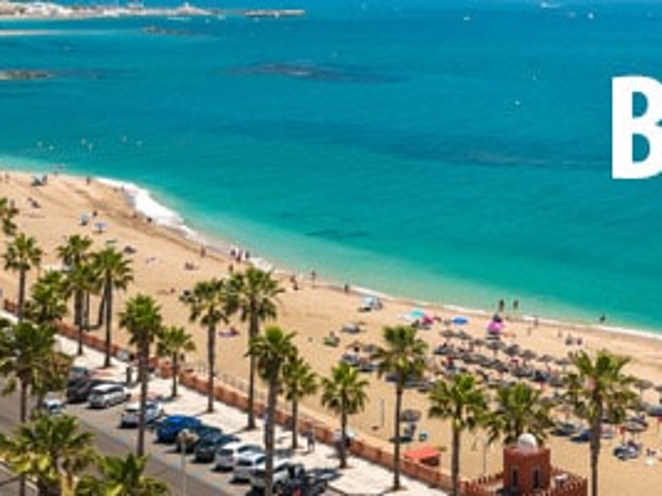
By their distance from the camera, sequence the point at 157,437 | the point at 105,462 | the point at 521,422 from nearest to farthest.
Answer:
the point at 105,462
the point at 521,422
the point at 157,437

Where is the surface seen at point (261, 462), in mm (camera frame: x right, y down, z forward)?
(-2961, 9309, 64044)

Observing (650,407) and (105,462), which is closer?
(105,462)

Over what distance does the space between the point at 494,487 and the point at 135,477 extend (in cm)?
2138

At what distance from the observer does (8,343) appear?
183 feet

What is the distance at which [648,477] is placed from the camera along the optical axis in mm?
66732

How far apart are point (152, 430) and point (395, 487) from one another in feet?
46.2

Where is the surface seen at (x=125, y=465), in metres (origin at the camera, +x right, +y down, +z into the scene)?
(-5.96, 6.35, 43.70)

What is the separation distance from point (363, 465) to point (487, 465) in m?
6.22

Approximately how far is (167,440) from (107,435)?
2951mm

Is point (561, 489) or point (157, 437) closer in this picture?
point (561, 489)

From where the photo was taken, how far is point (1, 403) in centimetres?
7393

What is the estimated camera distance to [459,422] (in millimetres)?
56227

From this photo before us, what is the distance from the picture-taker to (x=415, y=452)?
66109 millimetres

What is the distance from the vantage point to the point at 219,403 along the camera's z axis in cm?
7525

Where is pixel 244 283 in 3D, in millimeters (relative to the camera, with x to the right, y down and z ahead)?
(-4036, 1698, 69820)

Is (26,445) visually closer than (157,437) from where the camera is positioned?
Yes

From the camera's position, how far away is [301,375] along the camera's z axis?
61.2m

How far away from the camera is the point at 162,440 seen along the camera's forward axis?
69222mm

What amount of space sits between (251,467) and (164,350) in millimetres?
8571

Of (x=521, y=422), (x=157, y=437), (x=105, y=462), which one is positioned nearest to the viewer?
(x=105, y=462)

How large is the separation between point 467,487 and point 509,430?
5.27 metres

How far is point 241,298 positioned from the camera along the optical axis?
69708 mm
